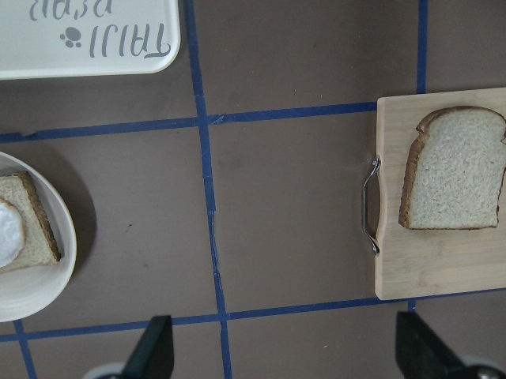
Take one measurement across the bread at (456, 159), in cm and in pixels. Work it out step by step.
Actual span ≈ 13.1 cm
Edge pixels: (447, 228), (464, 107)
Span in pixels = √((464 − 447)² + (228 − 107)²) = 122 px
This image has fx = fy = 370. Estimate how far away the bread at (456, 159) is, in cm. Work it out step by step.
Distance from the camera = focal length × actual span / span in pixels = 370 × 13.1 / 122 = 39.7 cm
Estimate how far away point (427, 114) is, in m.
0.39
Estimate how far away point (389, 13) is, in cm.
37.2
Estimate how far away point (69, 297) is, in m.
0.43
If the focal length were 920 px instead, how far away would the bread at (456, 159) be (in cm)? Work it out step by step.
Distance from the camera = focal length × actual span / span in pixels = 920 × 13.1 / 122 = 98.8 cm
